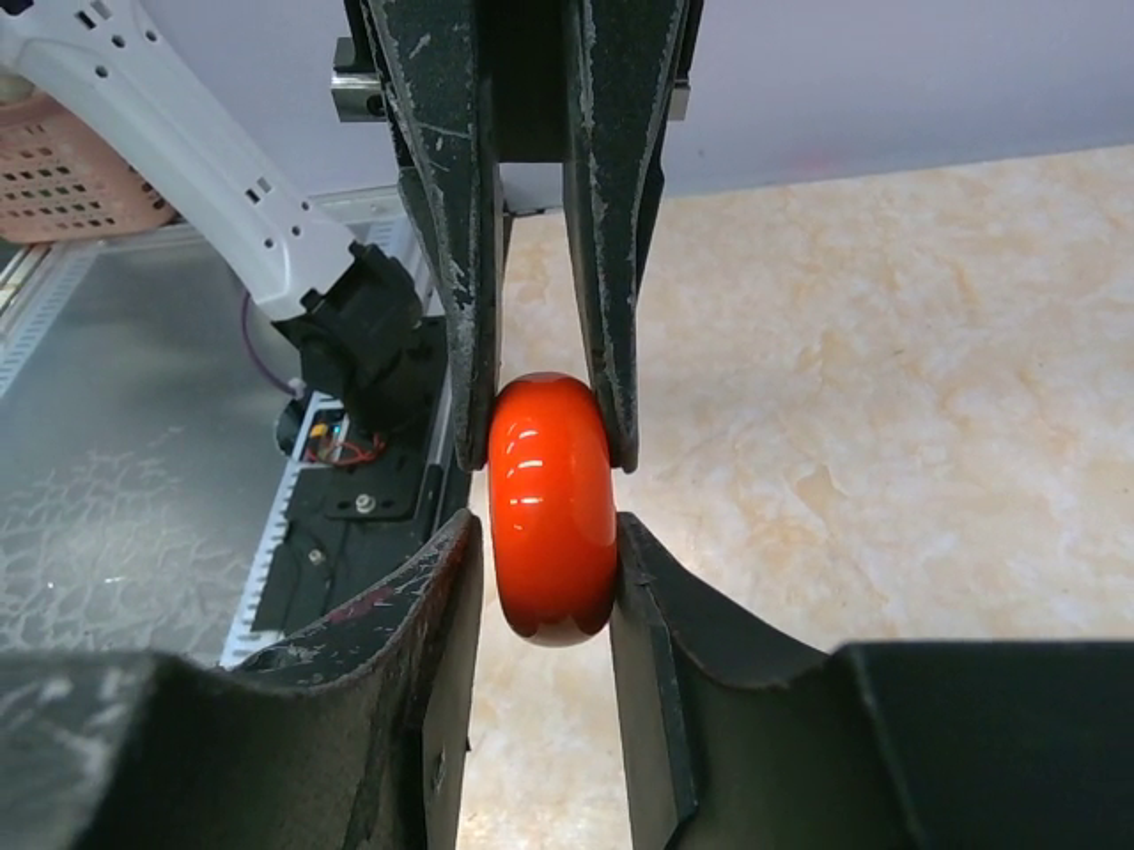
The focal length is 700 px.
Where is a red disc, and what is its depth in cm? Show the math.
Position in the image: (550, 455)
Endpoints: (542, 373), (562, 645)
Size in the image = √((562 − 542)² + (645 − 373)²) = 273 px
True size ≈ 4.6 cm
Depth = focal length × true size ÷ size in the image = 700 × 4.6 ÷ 273 = 11.8 cm
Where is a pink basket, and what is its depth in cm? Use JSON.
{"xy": [68, 186], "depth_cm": 72.8}
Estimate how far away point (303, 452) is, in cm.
55.2
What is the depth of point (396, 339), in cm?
48.2
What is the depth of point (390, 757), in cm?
6.4
